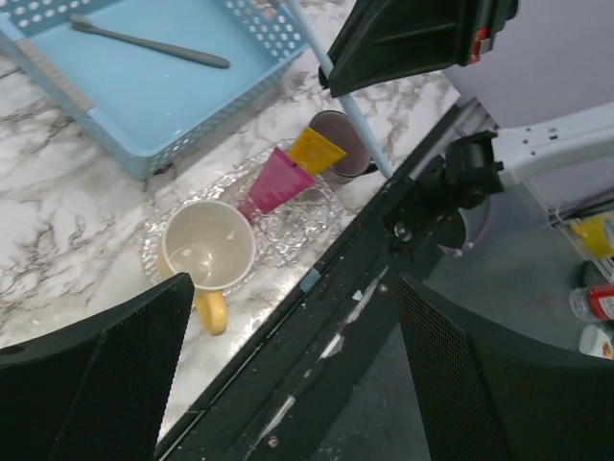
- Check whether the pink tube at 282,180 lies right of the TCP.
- No
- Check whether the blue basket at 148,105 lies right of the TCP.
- No
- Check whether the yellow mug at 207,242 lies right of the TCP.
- No
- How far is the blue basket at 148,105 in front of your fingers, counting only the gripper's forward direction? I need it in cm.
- That'd be 32.1 centimetres.
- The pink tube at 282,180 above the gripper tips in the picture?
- Yes.
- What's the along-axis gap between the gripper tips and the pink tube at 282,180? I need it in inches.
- Estimated 7.1 inches.
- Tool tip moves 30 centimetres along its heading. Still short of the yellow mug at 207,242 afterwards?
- No
